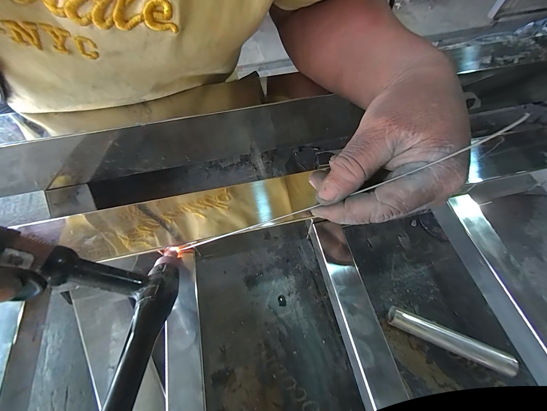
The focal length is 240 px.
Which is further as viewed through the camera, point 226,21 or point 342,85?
point 342,85

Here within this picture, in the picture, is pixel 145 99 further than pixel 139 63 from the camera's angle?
Yes

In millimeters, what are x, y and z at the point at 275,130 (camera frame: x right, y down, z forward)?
(4, -130, 422)

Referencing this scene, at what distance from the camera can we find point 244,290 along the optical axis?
298 mm

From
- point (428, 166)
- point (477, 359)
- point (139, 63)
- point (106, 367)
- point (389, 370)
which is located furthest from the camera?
point (477, 359)

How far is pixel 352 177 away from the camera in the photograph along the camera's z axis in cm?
15.5

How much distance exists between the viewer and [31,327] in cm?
19.1

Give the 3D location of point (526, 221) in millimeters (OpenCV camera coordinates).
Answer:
(352, 22, 339)

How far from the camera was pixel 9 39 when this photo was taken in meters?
0.17

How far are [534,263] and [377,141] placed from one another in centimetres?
36.5

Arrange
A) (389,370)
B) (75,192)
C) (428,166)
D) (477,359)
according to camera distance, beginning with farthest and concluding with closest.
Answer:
(75,192), (477,359), (389,370), (428,166)

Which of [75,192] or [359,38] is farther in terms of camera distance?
[75,192]

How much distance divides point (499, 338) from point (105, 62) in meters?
0.46

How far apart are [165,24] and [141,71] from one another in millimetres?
59

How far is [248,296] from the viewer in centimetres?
29.5

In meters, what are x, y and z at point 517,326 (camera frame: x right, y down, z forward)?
(0.193, 0.096, 0.193)

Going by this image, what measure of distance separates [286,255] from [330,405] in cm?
15.9

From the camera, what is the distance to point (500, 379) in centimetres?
25.4

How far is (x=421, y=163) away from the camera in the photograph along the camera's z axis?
5.68 inches

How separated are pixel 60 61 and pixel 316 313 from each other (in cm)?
33.3

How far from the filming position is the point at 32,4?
151 millimetres

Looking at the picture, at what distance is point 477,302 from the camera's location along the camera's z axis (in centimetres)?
28.4

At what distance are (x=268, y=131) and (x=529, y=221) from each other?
402 mm
